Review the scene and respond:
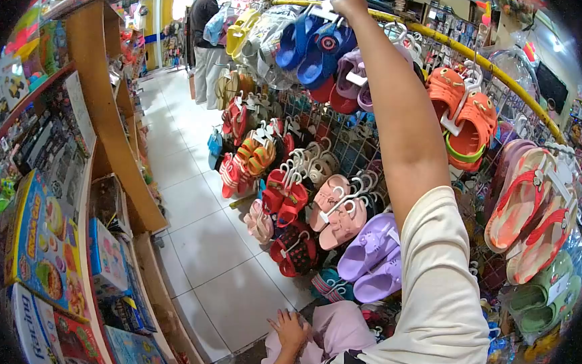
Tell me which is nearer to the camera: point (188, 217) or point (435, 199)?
point (435, 199)

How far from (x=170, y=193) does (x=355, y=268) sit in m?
1.403

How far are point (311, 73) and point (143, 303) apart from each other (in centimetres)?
73.1

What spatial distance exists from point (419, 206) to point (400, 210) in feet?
0.077

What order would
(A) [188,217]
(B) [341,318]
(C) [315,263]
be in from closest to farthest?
(B) [341,318], (C) [315,263], (A) [188,217]

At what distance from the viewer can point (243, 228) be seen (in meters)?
1.246

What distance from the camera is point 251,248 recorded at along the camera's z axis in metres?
1.158

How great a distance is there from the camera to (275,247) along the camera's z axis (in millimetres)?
939

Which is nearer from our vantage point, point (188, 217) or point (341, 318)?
point (341, 318)

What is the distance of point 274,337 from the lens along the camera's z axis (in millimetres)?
487

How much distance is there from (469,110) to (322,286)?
813 millimetres

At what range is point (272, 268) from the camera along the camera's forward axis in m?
1.089

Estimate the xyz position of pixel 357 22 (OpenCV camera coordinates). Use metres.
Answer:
(0.092, -0.219, 0.210)

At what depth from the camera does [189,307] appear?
2.736 feet

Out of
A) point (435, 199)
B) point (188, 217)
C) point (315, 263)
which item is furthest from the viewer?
point (188, 217)

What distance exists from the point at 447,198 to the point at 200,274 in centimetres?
118.7

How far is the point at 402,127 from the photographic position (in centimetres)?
17.2

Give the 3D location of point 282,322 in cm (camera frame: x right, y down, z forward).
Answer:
(-2.4, 41.7, 50.9)

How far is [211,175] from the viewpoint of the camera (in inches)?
61.85

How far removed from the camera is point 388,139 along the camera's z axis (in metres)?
0.190

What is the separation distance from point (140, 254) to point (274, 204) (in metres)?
0.774

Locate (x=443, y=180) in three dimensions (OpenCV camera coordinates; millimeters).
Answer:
(138, -2, 149)
